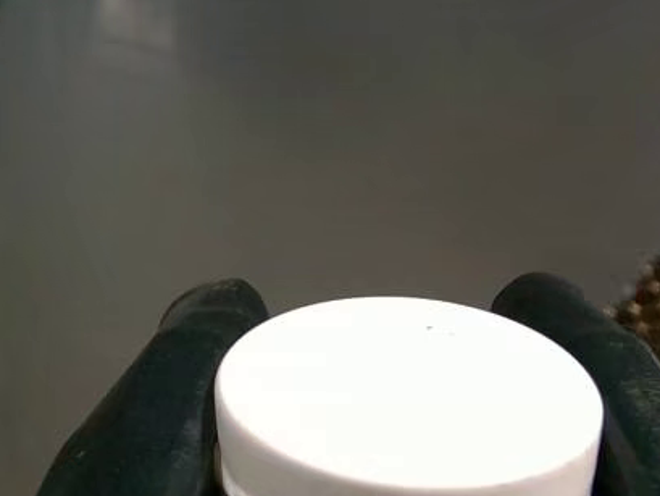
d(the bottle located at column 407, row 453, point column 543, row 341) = 25 mm.
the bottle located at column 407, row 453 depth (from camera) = 54 mm.
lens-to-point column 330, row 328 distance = 74 mm.
